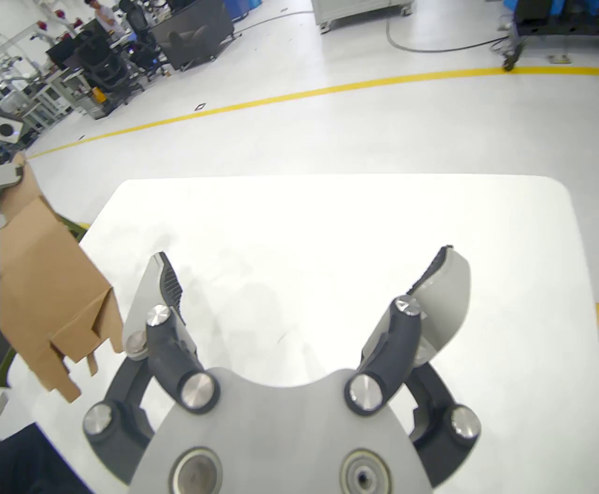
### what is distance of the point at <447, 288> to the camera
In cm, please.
Approximately 8 cm.

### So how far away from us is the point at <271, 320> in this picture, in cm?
I'd estimate 33 cm.

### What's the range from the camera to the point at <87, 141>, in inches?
Estimated at 111 in.

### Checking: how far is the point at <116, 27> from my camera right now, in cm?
I'd say 292 cm.

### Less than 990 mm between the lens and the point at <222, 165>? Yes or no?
No.

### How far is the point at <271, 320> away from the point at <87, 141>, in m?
About 3.90 m apart.

